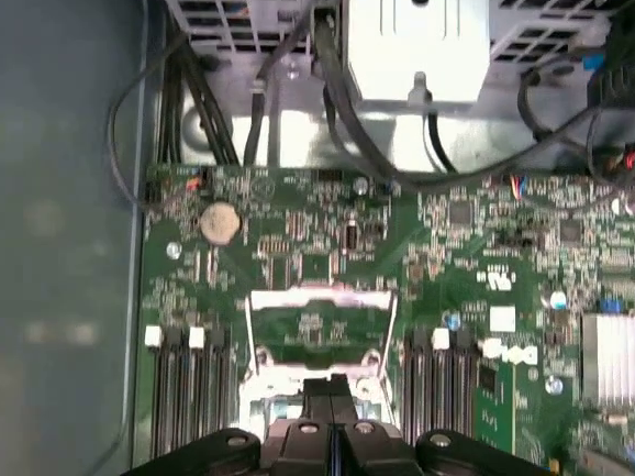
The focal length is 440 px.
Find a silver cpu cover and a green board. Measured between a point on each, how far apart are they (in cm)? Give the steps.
Silver cpu cover: pixel (617, 343), depth ~ 21.2 cm
Green board: pixel (318, 267), depth ~ 22.2 cm
Difference across the image ~ 15.2 cm
Depth difference = 22.2 - 21.2 = 1.0 cm
Straight-line distance = sqrt(difference across the image**2 + depth difference**2) = sqrt(15.2**2 + 1.0**2) = 15.2 cm
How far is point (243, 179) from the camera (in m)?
0.225
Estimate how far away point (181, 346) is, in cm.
20.7
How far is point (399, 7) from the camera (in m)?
0.146
